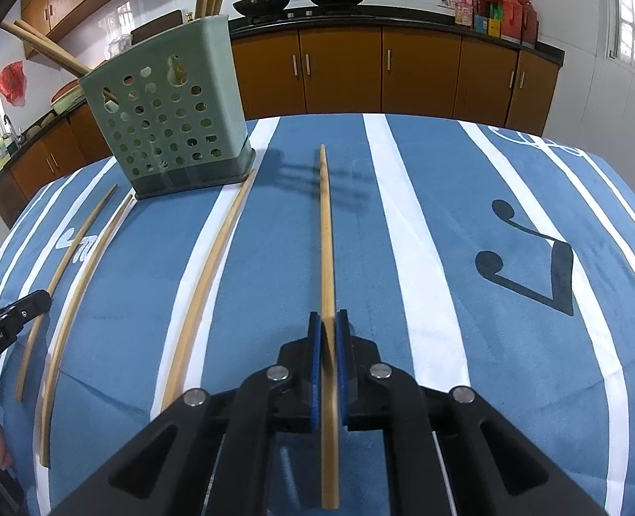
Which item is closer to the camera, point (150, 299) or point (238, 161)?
point (150, 299)

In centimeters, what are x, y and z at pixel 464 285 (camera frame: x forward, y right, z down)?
(14.0, 8.6, 1.6)

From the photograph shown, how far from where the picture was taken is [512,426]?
0.046 m

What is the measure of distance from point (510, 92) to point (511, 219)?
157.3cm

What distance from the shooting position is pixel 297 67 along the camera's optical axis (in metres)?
1.033

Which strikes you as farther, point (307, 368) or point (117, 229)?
point (117, 229)

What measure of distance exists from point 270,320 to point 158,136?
7.03 inches

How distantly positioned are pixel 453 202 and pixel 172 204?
24.0 cm

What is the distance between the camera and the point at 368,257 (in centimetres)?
15.9

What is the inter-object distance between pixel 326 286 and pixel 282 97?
4.290ft

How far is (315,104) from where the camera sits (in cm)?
119.4

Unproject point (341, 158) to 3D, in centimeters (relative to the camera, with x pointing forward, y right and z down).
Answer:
(23.4, 2.1, -9.1)

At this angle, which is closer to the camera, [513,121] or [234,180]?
[234,180]

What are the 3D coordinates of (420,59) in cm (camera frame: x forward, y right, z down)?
(97.6, 49.2, -97.1)

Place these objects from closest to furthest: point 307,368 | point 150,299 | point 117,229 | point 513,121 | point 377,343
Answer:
point 307,368 → point 377,343 → point 150,299 → point 117,229 → point 513,121

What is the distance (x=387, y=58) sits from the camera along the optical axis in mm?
990

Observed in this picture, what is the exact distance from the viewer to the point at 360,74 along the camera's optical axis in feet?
3.495

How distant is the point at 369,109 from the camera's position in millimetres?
1217

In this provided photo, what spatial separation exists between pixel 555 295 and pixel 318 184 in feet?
0.649

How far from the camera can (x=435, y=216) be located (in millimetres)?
178

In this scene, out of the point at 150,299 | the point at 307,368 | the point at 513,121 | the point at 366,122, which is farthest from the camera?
the point at 513,121

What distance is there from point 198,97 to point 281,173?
99mm

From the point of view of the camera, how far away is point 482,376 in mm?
105
